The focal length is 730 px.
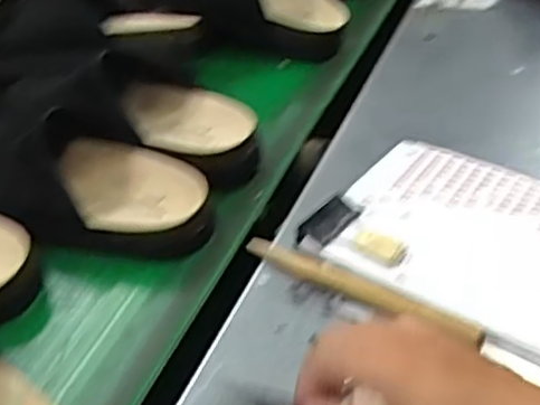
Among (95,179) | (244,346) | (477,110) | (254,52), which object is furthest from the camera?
(254,52)

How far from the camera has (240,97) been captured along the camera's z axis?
760mm

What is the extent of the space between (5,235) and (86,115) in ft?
0.390

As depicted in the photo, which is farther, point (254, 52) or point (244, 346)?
point (254, 52)

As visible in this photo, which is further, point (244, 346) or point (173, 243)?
point (173, 243)

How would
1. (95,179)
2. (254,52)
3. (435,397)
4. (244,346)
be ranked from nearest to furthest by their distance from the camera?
(435,397), (244,346), (95,179), (254,52)

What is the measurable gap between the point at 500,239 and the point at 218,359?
0.735 feet

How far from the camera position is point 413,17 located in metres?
0.822

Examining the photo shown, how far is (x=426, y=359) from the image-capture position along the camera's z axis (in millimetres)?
336

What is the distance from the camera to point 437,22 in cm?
79.5

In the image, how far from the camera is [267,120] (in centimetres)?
73.7

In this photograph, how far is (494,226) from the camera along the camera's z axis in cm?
54.0

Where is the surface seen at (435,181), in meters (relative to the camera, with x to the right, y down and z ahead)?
(0.130, -0.016, 0.571)

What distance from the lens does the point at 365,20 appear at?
0.815 m

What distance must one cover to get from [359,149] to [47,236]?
0.269 metres

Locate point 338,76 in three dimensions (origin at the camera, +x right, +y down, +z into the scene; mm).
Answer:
(73, -135, 781)

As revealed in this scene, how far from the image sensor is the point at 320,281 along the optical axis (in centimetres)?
50.7

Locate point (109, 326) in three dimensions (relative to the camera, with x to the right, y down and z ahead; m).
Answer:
(-0.115, 0.088, 0.521)

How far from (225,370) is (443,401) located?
176 mm

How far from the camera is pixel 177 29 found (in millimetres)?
749

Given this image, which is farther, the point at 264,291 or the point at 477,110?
the point at 477,110

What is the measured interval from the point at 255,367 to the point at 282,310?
50mm

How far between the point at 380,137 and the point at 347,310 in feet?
0.712
